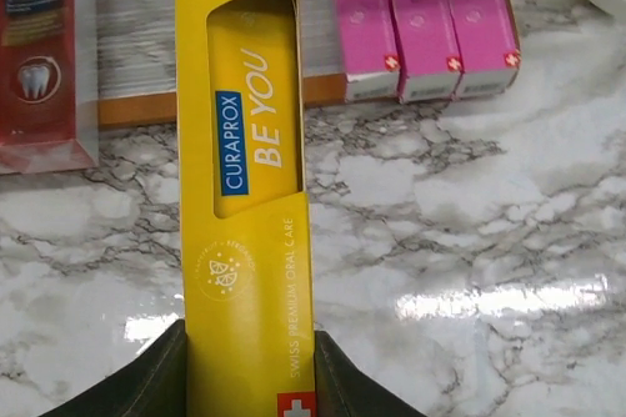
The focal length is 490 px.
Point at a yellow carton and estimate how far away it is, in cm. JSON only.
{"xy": [240, 101], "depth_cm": 13.7}
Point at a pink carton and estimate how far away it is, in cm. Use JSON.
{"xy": [362, 1], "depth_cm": 33.1}
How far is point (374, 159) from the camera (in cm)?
37.2
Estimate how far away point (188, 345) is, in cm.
12.8
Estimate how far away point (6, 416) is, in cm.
35.0
